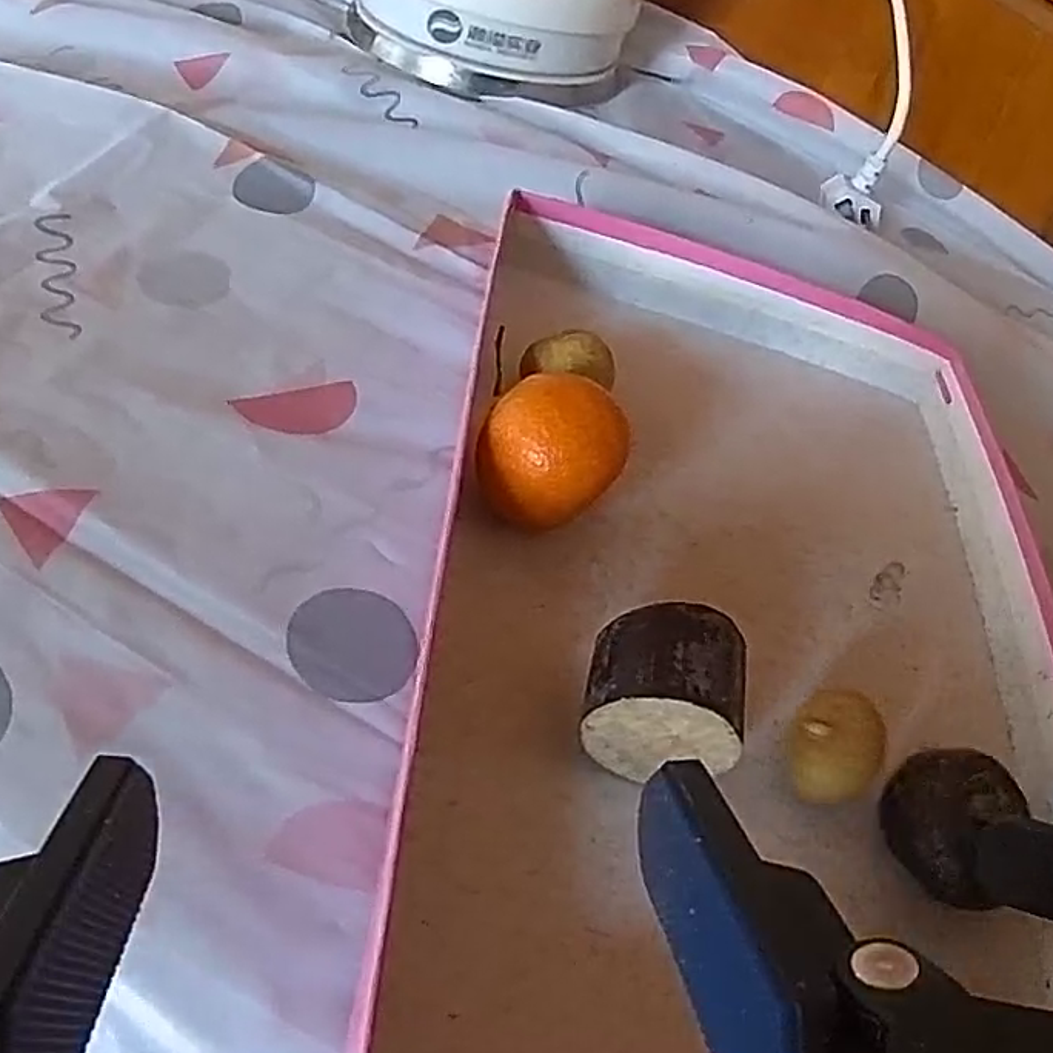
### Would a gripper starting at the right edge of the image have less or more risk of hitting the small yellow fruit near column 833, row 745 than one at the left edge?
more

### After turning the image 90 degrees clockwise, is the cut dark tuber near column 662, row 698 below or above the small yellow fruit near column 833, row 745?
above

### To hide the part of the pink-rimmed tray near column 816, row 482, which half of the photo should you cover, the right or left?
right

